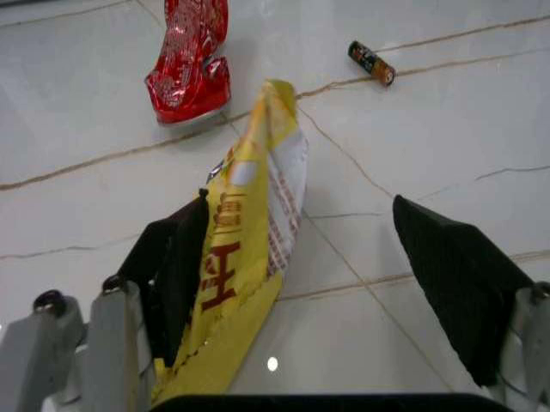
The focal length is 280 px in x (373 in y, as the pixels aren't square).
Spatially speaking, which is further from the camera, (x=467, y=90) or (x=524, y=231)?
(x=467, y=90)

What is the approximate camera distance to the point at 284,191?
12.7 cm

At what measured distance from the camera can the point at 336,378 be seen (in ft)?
0.323

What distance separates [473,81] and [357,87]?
0.233 ft

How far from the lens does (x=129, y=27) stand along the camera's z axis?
1.066 ft

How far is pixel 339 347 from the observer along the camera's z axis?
4.09 inches

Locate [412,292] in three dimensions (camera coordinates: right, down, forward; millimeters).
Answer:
(55, 25, 110)

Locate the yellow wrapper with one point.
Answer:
(245, 248)

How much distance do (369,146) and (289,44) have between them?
122 millimetres

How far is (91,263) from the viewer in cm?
14.4

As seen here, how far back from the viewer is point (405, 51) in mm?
205

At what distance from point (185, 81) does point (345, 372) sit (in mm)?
155

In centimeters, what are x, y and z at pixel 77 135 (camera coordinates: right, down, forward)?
(-15.3, -4.2, 21.4)

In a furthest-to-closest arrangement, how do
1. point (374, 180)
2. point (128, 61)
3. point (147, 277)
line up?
point (128, 61) → point (374, 180) → point (147, 277)

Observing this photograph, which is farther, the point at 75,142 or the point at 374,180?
the point at 75,142

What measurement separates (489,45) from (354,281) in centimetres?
17.7

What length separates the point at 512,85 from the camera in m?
0.167

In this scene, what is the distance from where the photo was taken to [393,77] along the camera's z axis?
0.604 ft
